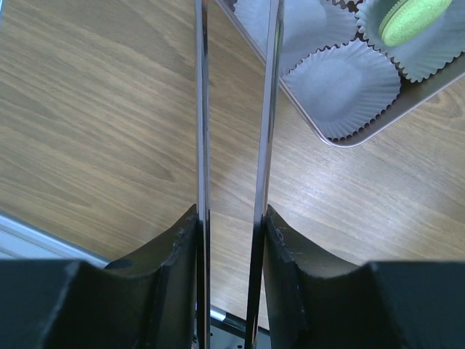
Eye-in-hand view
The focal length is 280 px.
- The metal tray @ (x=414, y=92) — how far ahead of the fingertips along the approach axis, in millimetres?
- 81 millimetres.
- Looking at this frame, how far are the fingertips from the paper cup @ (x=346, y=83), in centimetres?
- 14.2 centimetres.
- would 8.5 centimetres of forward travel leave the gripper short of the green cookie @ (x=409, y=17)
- Yes.
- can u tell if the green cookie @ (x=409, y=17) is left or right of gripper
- Right.
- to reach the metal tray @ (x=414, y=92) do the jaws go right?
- Yes.
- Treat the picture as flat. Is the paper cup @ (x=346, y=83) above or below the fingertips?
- Above.
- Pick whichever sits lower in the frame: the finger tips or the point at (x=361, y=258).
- The point at (x=361, y=258).
